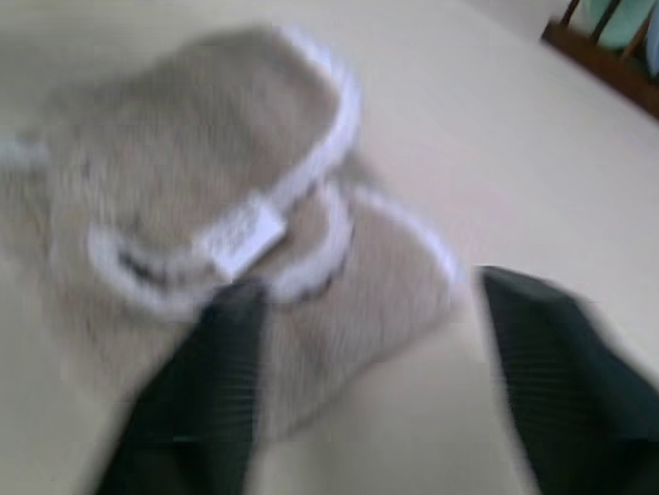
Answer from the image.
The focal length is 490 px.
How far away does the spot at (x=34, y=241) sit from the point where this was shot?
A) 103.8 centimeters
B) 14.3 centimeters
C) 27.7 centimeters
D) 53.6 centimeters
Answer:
B
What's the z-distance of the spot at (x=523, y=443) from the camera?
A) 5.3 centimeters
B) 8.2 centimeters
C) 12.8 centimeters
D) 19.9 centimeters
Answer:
B
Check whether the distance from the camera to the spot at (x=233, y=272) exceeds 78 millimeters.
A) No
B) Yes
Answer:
B
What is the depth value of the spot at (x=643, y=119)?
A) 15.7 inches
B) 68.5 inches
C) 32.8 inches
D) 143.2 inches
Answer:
A
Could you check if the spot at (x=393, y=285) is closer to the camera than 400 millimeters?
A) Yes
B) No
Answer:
A
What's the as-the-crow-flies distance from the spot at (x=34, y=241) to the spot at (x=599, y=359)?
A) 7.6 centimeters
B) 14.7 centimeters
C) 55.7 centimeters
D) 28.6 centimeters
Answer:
B
